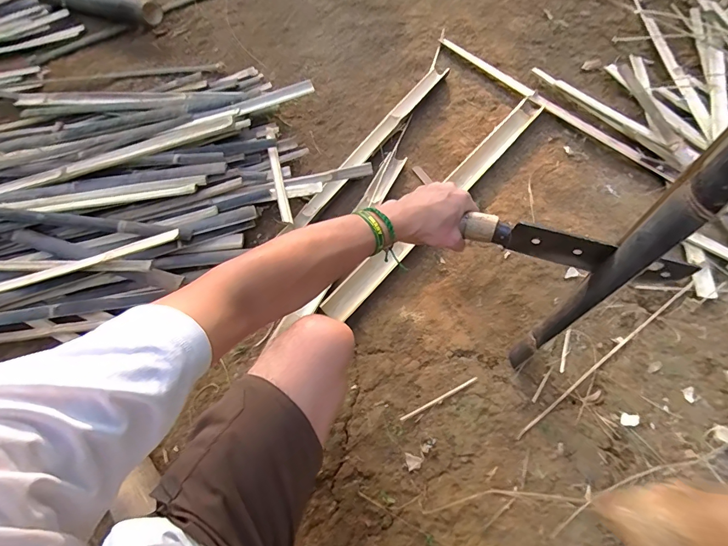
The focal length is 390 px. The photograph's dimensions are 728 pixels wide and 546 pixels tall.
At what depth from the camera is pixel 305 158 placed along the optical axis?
1137 mm

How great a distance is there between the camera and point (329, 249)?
0.42 m

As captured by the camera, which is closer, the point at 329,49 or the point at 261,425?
the point at 261,425

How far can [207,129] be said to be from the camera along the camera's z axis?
3.193ft

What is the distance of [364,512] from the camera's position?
73.7 cm

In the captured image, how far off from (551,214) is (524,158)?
19.5 cm

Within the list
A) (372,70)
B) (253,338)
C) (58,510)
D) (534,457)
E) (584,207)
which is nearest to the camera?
(58,510)

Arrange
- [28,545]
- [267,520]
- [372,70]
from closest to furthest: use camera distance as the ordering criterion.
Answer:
1. [28,545]
2. [267,520]
3. [372,70]

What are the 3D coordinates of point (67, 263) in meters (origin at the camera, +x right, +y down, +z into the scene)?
(-0.705, -0.023, 0.918)

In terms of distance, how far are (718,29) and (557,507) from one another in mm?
1566

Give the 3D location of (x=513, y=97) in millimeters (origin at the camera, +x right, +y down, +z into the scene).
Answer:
(473, -559, 1256)

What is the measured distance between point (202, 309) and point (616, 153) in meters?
1.21

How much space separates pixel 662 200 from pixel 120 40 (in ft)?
6.03

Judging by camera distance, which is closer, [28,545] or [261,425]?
[28,545]

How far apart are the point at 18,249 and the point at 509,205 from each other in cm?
129.0

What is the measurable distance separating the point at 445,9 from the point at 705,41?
869 mm

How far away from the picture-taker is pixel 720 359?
84.4 centimetres

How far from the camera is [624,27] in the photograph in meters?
1.41

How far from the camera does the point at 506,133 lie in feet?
3.72

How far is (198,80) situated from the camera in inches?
49.15

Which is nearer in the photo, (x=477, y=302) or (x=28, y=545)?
(x=28, y=545)

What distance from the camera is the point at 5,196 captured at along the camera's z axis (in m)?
1.03

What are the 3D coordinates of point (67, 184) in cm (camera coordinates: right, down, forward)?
(-77.8, -23.3, 101.0)
